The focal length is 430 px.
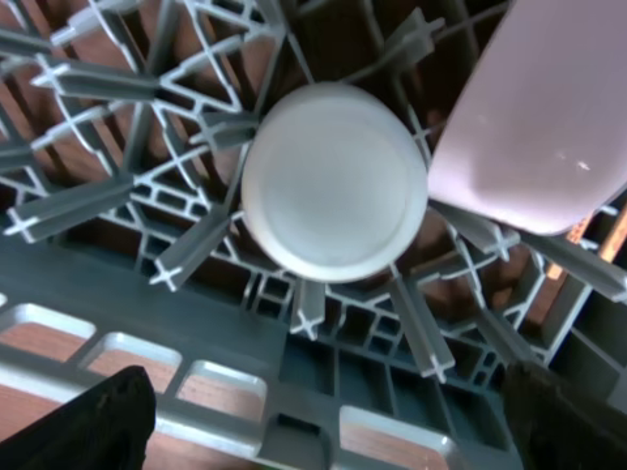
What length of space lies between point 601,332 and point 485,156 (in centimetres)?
16.9

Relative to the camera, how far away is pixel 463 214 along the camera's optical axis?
0.17 metres

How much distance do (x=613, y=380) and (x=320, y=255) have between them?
17.6 centimetres

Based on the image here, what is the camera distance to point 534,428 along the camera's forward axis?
0.269 feet

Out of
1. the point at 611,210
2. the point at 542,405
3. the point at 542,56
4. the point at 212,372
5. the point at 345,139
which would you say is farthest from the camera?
the point at 611,210

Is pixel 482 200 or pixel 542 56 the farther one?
pixel 482 200

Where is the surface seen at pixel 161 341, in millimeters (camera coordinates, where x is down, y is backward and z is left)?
(49, -197, 70)

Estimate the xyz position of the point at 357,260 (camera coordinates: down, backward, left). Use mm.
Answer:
(8, -132, -14)

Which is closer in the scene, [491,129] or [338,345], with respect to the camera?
[491,129]

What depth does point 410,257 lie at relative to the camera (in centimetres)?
24.6

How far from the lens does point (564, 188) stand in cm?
11.6

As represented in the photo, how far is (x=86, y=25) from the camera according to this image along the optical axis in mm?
199

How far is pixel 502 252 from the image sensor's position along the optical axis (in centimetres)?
14.7

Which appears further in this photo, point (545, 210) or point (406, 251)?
point (406, 251)

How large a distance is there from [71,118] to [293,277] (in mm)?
136

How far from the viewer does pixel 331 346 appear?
0.25 metres

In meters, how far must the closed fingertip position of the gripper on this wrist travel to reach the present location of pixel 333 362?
0.14

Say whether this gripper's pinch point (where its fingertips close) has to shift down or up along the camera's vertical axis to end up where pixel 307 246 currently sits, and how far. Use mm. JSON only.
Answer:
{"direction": "up", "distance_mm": 30}

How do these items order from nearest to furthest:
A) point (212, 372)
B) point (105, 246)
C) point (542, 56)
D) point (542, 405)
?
point (542, 405)
point (542, 56)
point (212, 372)
point (105, 246)

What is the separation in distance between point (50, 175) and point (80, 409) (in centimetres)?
20.9

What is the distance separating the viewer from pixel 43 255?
22.5cm

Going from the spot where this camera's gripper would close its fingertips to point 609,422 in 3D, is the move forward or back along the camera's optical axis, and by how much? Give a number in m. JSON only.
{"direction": "back", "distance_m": 0.031}

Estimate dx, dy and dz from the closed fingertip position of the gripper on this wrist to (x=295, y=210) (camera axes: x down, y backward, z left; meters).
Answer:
(-0.041, -0.032, 0.007)

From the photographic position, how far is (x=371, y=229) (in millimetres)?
129

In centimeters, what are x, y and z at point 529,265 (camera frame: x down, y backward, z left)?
(1.8, -24.3, -12.6)

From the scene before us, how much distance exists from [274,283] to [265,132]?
133mm

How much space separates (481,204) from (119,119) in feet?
0.63
